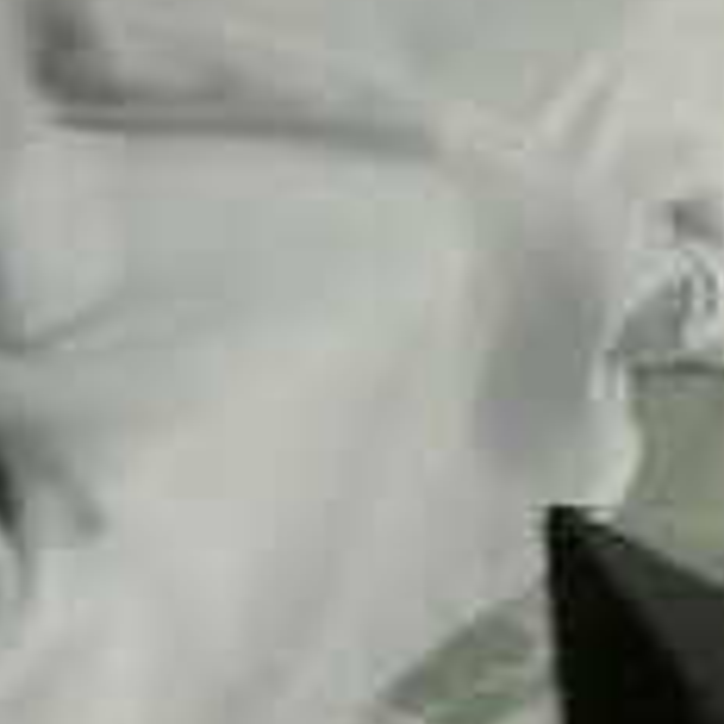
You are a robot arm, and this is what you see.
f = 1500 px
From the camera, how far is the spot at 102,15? 15.6 centimetres
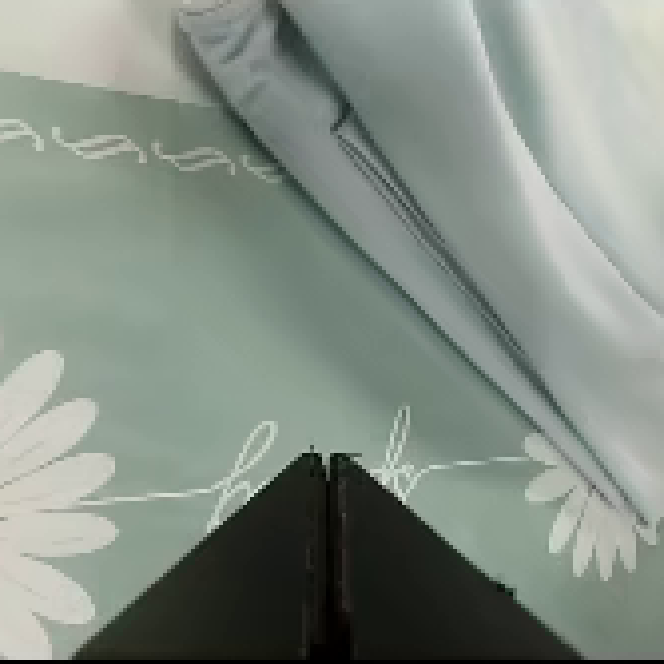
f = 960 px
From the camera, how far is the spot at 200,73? 33.9 centimetres
